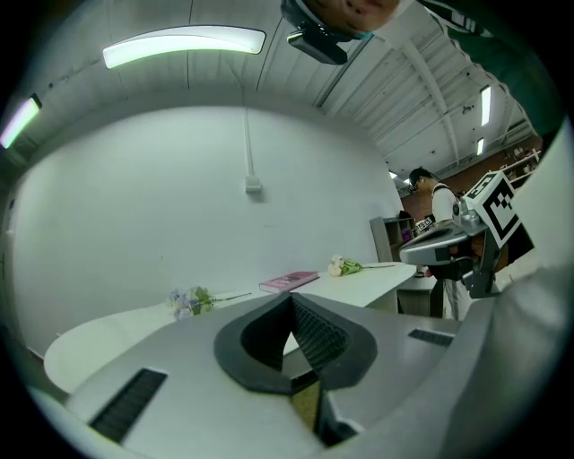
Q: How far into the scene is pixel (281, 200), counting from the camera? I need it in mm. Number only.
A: 851
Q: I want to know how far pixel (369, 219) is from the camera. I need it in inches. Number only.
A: 44.7
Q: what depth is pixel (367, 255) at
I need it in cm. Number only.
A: 100.6
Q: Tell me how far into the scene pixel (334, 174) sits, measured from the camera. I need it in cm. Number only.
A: 111.7
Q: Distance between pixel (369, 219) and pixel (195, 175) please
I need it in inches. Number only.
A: 54.7
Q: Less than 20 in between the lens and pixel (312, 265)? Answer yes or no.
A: no
